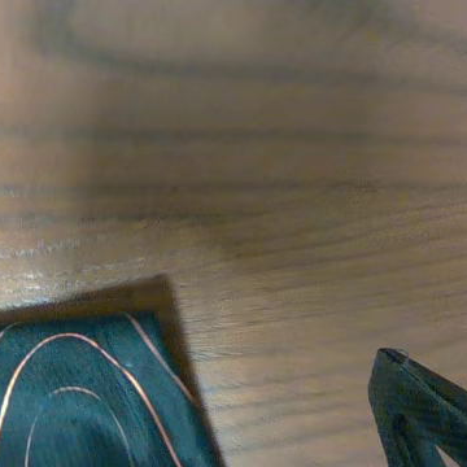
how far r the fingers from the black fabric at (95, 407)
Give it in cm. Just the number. 5.8
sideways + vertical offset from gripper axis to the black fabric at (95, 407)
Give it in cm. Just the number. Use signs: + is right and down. [-2.7, 4.1]
